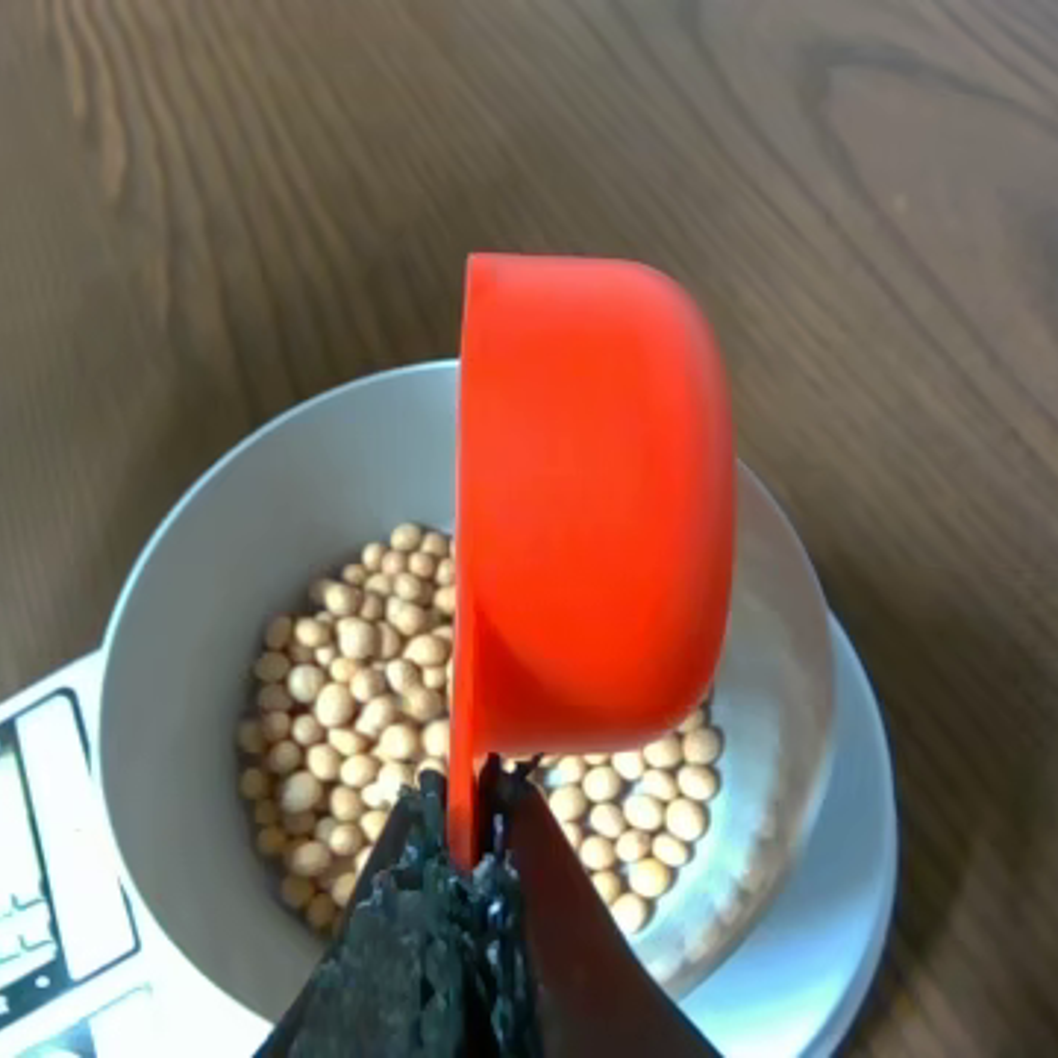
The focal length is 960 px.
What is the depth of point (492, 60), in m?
0.37
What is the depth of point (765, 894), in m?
0.13
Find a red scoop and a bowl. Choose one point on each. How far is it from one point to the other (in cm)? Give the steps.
Red scoop: at (598, 465), depth ~ 9.7 cm
Bowl: at (342, 471), depth ~ 19.3 cm
Offset in the image plane ~ 3.6 cm
Depth offset = 19.3 - 9.7 = 9.6 cm
Total distance = sqrt(offset in the image plane**2 + depth offset**2) = sqrt(3.6**2 + 9.6**2) = 10.3 cm
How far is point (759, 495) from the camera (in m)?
0.16
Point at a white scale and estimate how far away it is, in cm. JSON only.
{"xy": [33, 968], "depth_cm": 20.4}
